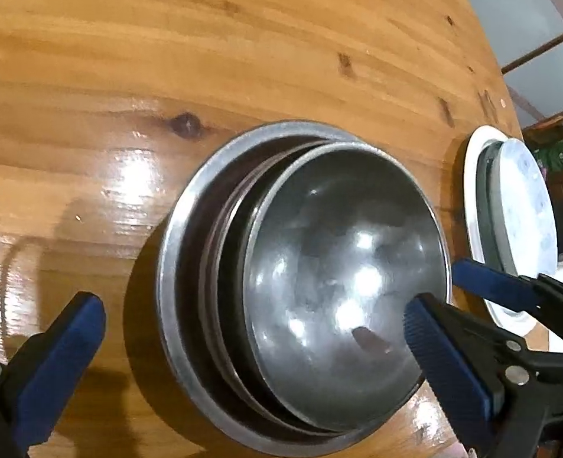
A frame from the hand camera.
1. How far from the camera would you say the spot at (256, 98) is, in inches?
8.4 inches from the camera.
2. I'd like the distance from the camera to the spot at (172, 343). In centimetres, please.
About 11.3 centimetres.
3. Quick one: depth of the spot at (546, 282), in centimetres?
Close to 18.3 centimetres.
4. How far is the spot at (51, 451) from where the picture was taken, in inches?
Depth: 4.8 inches.
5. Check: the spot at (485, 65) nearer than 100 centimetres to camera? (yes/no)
Yes
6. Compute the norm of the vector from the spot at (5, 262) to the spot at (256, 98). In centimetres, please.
~16.9 centimetres
